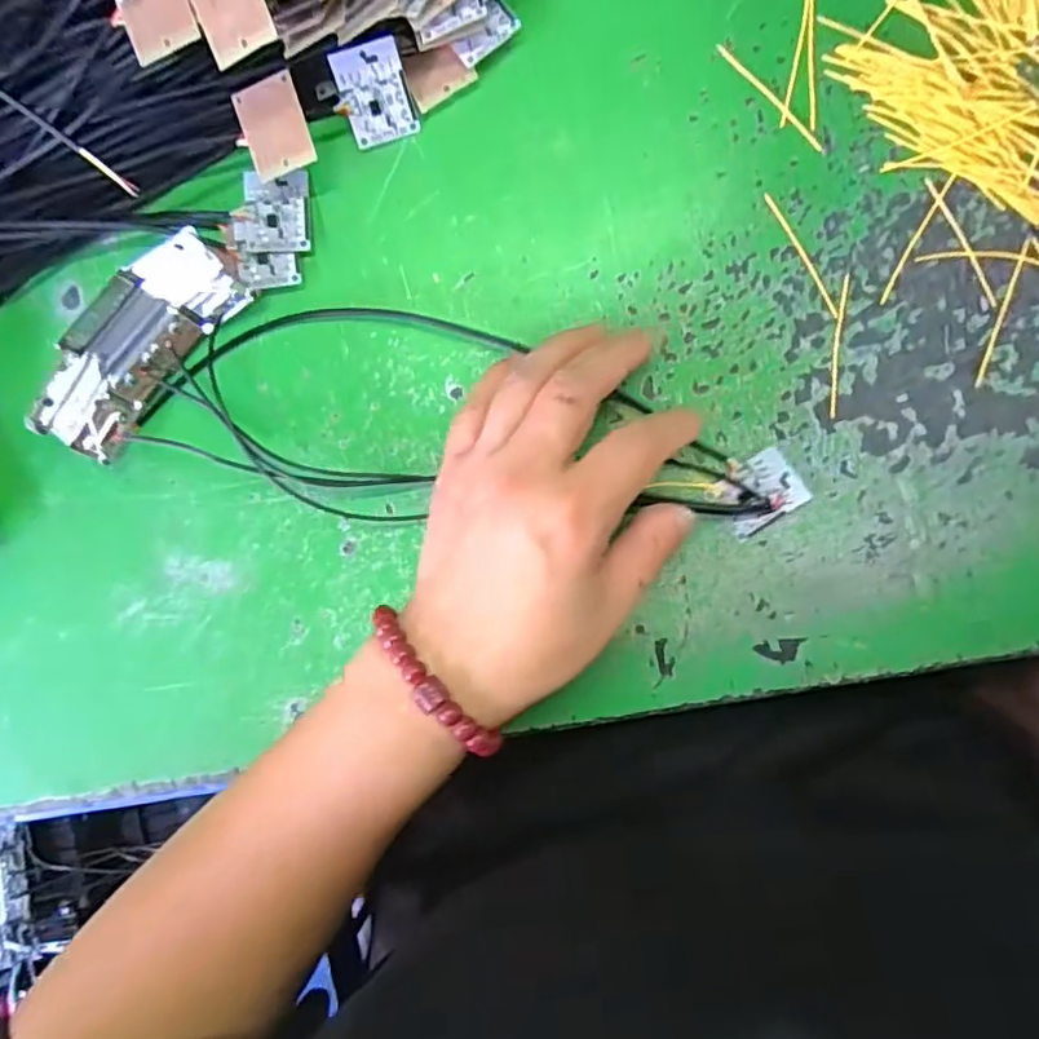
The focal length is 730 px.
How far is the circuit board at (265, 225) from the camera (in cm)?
28.8
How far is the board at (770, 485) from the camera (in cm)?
27.9
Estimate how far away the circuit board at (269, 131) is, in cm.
27.2
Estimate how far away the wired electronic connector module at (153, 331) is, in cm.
28.9
